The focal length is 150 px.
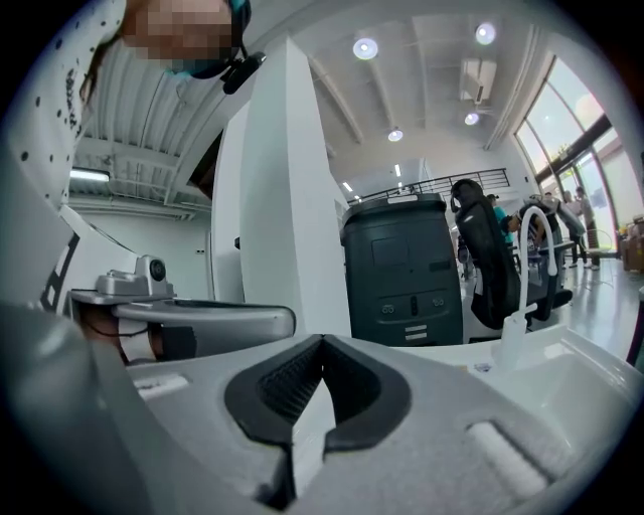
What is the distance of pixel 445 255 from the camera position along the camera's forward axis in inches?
22.61

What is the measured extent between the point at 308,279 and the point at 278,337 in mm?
230

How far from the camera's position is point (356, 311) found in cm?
67.3

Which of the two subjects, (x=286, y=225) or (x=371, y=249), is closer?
(x=286, y=225)

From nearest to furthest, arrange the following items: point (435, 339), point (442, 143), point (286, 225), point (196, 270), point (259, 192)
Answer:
point (286, 225) < point (259, 192) < point (435, 339) < point (196, 270) < point (442, 143)

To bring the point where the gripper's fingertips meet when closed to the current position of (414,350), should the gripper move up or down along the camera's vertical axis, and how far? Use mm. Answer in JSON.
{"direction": "down", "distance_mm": 197}

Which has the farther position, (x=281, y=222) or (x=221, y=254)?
(x=221, y=254)

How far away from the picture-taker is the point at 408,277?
0.60 meters

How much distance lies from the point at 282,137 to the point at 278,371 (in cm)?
45.1

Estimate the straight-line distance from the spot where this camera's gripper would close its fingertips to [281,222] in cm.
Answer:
25.8

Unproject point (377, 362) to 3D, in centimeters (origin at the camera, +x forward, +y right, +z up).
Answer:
(6.4, 2.6, -5.2)

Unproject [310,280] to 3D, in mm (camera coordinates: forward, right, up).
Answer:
(325, -31, -49)

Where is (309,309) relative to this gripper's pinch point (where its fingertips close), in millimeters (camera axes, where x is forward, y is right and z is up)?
(201, -25, -56)

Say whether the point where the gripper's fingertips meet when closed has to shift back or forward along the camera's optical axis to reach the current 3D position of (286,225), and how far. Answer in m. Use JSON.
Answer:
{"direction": "forward", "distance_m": 0.201}

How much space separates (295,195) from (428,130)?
22.145 feet

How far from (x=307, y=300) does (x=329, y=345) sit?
22.0cm

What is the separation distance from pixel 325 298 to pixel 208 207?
3.64 meters

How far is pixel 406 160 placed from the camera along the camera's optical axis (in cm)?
447.8

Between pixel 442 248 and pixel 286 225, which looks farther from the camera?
pixel 442 248

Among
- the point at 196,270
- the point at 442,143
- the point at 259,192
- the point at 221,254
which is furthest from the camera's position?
the point at 442,143

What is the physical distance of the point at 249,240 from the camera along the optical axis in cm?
37.4

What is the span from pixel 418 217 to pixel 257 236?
2.119ft

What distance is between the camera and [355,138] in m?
4.68

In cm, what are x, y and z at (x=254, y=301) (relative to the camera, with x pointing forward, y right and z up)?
(36.7, -18.4, -11.4)

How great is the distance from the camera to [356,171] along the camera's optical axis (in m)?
5.24

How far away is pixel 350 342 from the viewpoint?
9.0 centimetres

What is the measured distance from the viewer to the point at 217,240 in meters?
0.96
